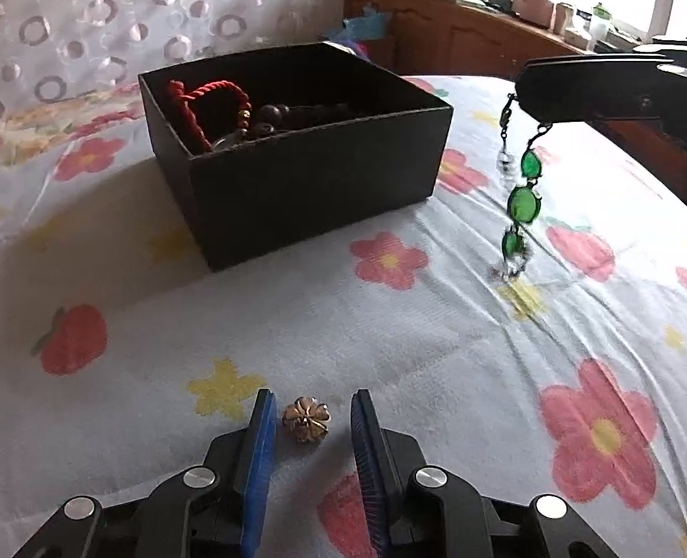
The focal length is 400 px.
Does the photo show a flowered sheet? Yep
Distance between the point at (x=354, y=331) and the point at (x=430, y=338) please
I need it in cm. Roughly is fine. 3 cm
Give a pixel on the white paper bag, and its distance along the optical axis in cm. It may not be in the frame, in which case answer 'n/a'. n/a
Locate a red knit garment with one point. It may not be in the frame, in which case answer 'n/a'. n/a
